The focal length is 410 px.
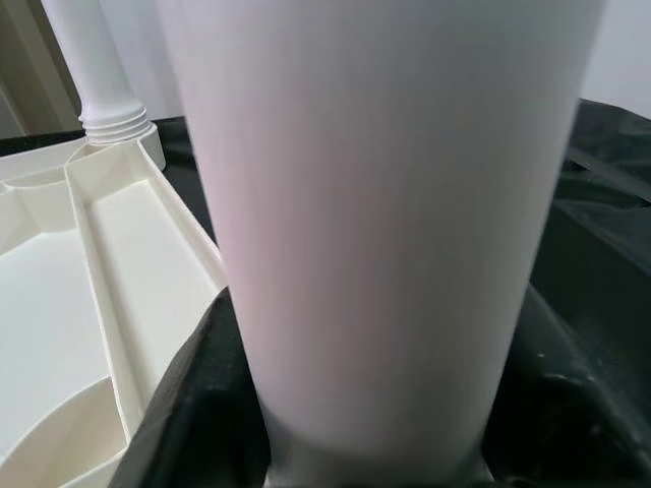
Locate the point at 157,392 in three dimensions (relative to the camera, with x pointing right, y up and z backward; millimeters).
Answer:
(-25, -23, -60)

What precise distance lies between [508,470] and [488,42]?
59 millimetres

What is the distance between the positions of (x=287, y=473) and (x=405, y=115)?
5.7 cm

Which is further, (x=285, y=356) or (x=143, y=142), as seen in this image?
(x=143, y=142)

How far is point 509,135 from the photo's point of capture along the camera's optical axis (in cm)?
4.7

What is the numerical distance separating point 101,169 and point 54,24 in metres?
0.107

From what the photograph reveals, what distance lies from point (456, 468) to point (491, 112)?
5.0 cm

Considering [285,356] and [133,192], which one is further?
[133,192]

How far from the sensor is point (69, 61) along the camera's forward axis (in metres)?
0.313

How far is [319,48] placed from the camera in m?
0.040

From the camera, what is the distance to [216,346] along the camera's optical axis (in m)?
0.062

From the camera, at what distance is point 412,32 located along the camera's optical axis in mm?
40

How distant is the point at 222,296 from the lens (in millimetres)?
74

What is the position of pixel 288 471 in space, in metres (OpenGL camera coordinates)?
(-0.006, -0.036, -0.064)

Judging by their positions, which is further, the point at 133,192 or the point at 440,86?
the point at 133,192

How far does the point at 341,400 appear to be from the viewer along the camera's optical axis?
2.07 inches

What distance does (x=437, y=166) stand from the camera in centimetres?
4.6

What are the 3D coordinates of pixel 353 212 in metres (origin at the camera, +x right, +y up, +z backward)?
(0.003, 0.003, -0.048)

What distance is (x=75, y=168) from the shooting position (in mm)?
322

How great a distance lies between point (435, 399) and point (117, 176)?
34.8 cm

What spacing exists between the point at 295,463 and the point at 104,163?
328 mm
